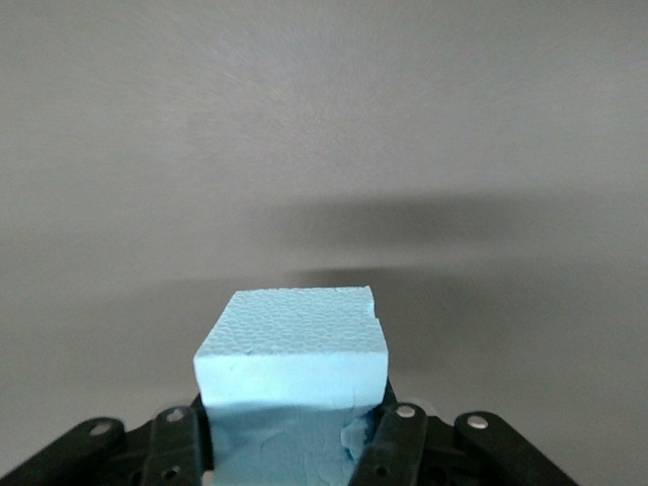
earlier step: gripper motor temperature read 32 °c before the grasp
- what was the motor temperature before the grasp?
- 32 °c
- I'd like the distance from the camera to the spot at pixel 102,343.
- 10.7 inches
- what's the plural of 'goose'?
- geese
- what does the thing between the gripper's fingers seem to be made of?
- some kind of foam
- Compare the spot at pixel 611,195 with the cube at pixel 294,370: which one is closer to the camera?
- the cube at pixel 294,370
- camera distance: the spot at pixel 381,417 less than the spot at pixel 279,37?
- yes
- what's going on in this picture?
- a black gripper is holding a pale blue block above a plain grey surface with soft shadows on it.
